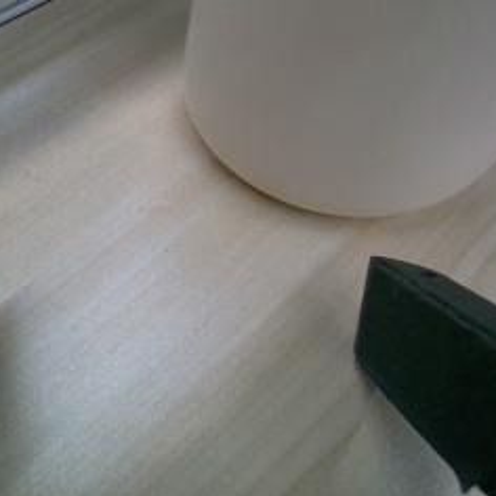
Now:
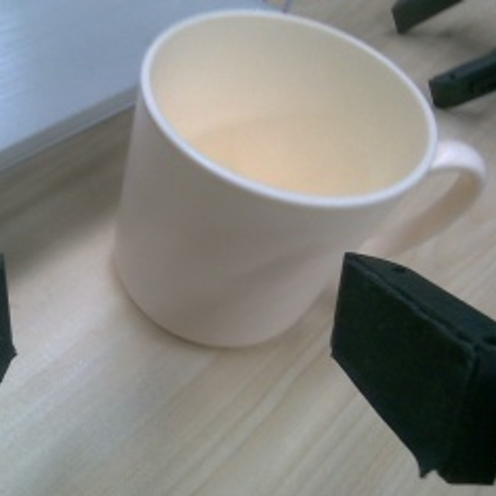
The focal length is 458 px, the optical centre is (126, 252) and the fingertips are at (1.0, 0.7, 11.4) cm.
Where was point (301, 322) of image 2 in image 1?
[478, 185]
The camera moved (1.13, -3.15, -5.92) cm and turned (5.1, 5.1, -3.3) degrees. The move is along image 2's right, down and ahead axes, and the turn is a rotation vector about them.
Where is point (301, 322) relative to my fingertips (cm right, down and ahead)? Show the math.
Match in image 1: (478, 185)
Lens distortion: small
Corrected for the turn = (478, 185) rotated by (-5.1, -5.1, 3.3) degrees = (417, 247)
Disparity in x = 417 - 301 = 116 px
Pixels from centre = 417 - 126 = 291 px
Depth = (focal length * move right - pixels from centre * move ahead) / disparity = (458 * 1.13 - 291 * (-5.92)) / 116 = (517.54 - (-1722.72)) / 116 = 2240.26 / 116 = 19.3 cm
Right of the camera = (x - centre x) * depth / focal length = (301 - 126) * 19.3 / 458 = 7.4 cm
Down from the camera = (y - centre y) * depth / focal length = (322 - 252) * 19.3 / 458 = 2.9 cm
Offset = (right, down, depth) - fingertips = (7.4, 2.9, 19.3) - (1.0, 0.7, 11.4) = (6.4, 2.2, 7.9) cm
Is that point where the fingertips would close? no
